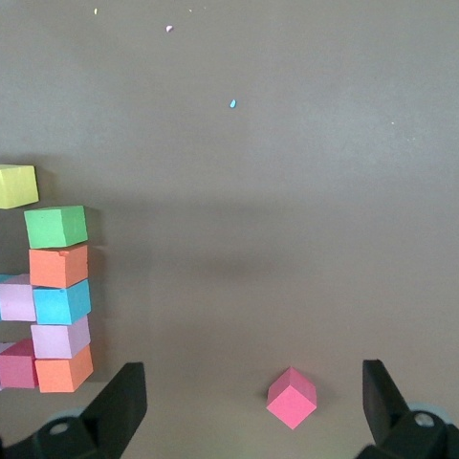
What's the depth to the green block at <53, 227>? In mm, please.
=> It's about 566mm away.
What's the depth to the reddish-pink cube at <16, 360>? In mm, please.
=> It's about 618mm away.
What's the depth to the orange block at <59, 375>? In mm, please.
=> It's about 613mm away.
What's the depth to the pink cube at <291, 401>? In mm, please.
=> It's about 600mm away.
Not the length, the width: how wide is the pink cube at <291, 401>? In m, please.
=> The pink cube at <291, 401>: about 0.08m.
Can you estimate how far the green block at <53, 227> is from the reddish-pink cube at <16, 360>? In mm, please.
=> Approximately 249mm.
